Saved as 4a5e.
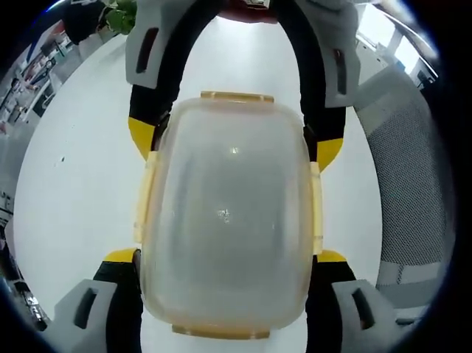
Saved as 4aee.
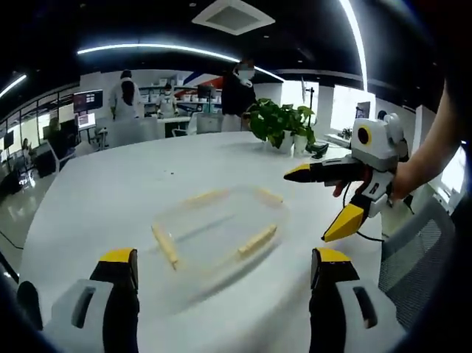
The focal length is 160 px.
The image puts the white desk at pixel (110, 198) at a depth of thirty centimetres.
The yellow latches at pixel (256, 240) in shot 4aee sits sixteen centimetres from the camera.
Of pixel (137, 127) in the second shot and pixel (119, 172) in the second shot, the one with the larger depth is pixel (137, 127) in the second shot.
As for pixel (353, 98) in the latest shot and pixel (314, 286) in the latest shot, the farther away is pixel (353, 98) in the latest shot.
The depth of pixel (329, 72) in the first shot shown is five centimetres.
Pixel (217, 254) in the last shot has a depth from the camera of twenty-two centimetres.
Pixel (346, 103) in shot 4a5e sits six centimetres from the camera.
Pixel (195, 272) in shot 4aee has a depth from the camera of eighteen centimetres.
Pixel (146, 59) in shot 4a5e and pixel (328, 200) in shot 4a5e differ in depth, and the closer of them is pixel (146, 59) in shot 4a5e.
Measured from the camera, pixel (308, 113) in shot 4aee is seventy-one centimetres away.
